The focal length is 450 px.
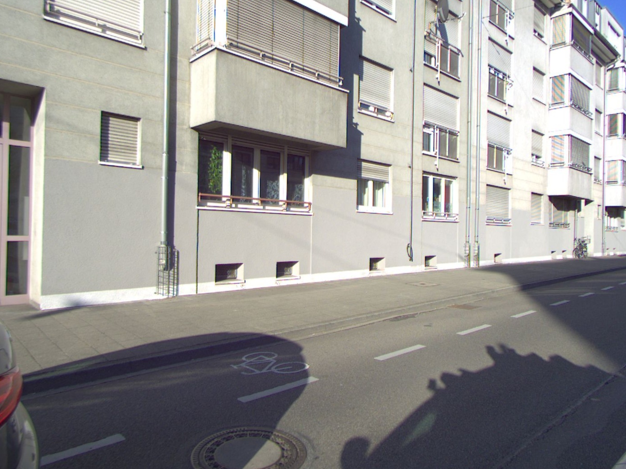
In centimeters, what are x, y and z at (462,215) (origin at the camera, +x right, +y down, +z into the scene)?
(517, -64, 1586)

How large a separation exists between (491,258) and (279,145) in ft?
35.4

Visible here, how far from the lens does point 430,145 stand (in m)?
14.7

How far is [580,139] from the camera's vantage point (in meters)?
21.9

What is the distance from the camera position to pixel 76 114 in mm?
6928

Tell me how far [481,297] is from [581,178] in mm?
15302

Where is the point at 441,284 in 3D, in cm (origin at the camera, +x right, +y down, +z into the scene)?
(307, 116, 1094)

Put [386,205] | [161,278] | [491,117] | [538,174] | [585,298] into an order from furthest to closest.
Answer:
[538,174] > [491,117] > [386,205] > [585,298] > [161,278]

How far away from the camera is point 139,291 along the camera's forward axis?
7.74 meters

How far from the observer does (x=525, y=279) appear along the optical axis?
12690mm

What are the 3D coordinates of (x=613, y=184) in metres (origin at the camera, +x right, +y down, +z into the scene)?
(18.16, -2.93, 28.21)

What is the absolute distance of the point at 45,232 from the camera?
21.8 ft

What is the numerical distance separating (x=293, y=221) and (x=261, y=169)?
137 cm

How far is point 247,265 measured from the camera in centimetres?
942

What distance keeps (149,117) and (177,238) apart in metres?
2.19

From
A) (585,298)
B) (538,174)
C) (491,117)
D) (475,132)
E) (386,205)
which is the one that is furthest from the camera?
(538,174)

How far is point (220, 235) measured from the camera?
352 inches

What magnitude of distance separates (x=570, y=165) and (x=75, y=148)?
69.2 ft

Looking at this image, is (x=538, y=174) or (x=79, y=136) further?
(x=538, y=174)

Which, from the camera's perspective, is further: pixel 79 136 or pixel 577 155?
pixel 577 155

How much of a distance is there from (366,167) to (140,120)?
6.41 meters

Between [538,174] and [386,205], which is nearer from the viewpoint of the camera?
[386,205]

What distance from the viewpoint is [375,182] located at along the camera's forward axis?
13.1 metres
